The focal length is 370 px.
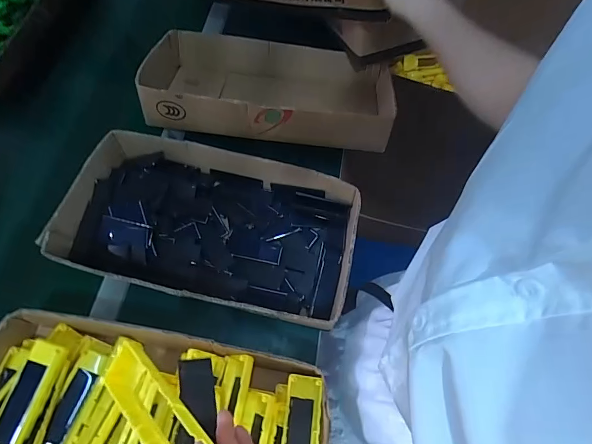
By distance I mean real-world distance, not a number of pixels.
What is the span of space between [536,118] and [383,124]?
34.5cm

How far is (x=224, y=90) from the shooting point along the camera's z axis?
0.799 m

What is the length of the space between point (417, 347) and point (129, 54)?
1.086 meters

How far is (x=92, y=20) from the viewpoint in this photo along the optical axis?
93.4 centimetres

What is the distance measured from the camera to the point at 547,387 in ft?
0.597

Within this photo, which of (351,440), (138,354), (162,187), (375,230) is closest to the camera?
(138,354)

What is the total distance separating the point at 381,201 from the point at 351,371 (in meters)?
0.661

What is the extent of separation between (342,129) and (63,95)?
0.770 metres

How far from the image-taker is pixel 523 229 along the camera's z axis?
21.0cm

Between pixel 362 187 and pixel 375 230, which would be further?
pixel 375 230

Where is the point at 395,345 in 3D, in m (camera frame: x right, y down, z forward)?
(0.080, 0.099, 0.296)

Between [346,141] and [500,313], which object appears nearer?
[500,313]

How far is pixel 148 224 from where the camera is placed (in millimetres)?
559

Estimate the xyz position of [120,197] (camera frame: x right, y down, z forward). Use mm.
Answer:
(-277, -38, 580)

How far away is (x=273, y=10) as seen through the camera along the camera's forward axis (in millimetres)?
679

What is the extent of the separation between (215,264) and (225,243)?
4.6 centimetres

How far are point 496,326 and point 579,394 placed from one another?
0.045 meters

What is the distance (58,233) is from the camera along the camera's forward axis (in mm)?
537

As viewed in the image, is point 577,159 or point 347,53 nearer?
point 577,159

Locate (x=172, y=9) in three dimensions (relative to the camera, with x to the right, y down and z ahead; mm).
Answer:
(-426, -731, 1267)

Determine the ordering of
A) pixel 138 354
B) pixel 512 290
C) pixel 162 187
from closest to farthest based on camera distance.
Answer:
pixel 512 290, pixel 138 354, pixel 162 187

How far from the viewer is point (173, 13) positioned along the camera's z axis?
4.153 feet

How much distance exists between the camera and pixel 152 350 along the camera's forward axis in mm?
515
